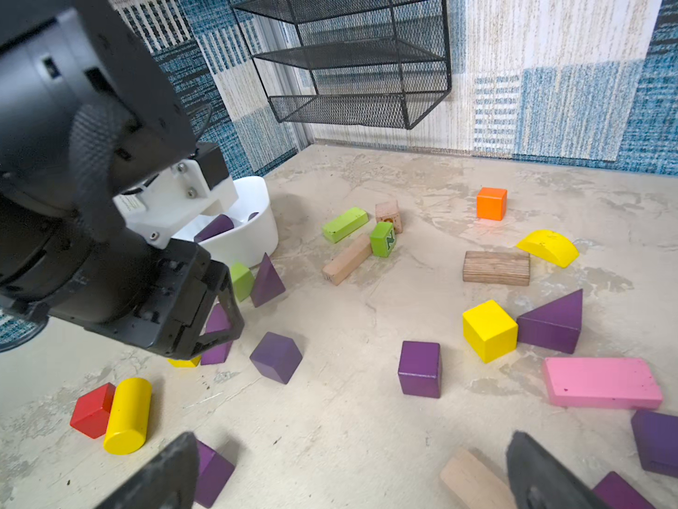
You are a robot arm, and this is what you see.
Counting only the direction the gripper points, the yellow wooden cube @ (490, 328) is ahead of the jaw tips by 5.5 inches.
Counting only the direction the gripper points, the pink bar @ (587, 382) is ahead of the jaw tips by 3.9 inches.
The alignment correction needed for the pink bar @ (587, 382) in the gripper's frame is 6.2 inches right and 2.7 inches down.
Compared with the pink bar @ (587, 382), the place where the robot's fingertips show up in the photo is lower.
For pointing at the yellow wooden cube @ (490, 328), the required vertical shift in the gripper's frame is down.
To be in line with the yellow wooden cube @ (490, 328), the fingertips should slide 4.1 inches right.
